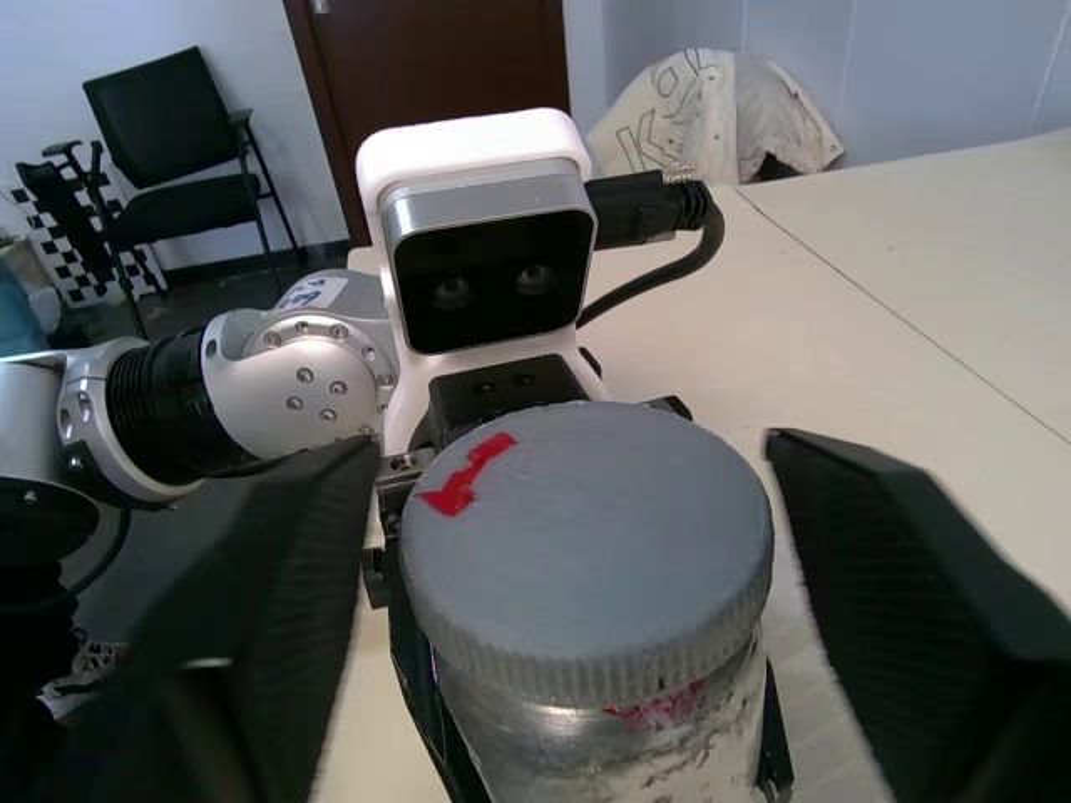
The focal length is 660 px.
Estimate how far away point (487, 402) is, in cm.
15.6
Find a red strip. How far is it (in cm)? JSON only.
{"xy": [456, 497], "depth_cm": 8.9}
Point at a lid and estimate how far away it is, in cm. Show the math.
Location: (589, 539)
Opposite edges: (402, 554), (772, 554)
Apparent size = 772 − 402 = 370 px
Physical size ≈ 4.5 cm
Distance = focal length × physical size ÷ apparent size = 660 × 4.5 ÷ 370 = 8.0 cm
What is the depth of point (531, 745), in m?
0.080
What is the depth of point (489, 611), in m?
0.074
